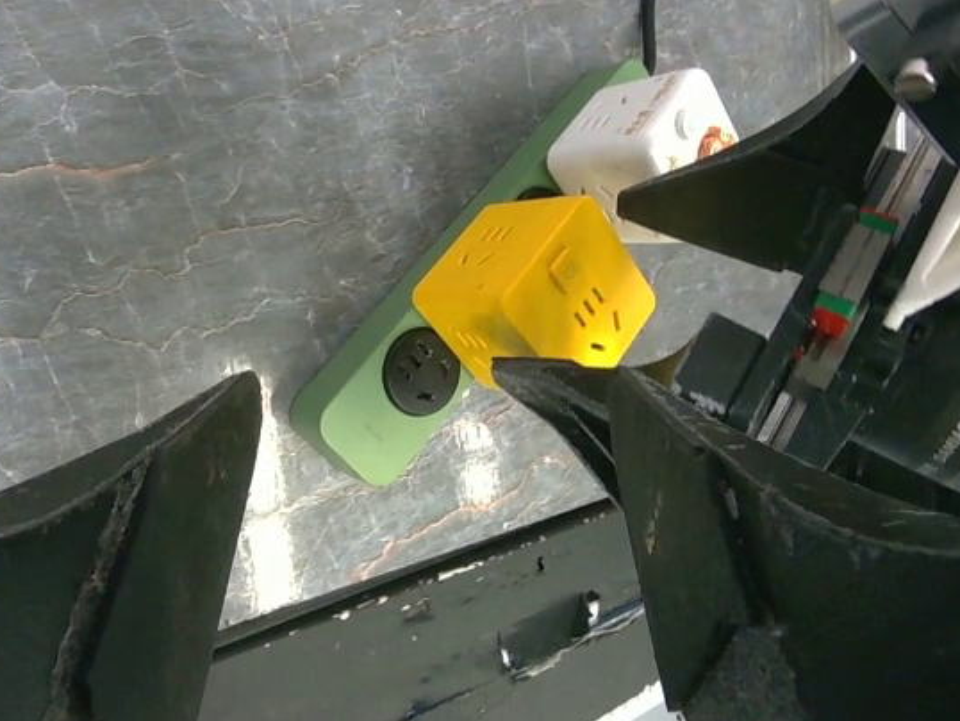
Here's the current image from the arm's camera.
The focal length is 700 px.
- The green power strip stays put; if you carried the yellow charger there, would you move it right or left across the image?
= left
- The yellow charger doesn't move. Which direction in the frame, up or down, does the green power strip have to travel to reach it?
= up
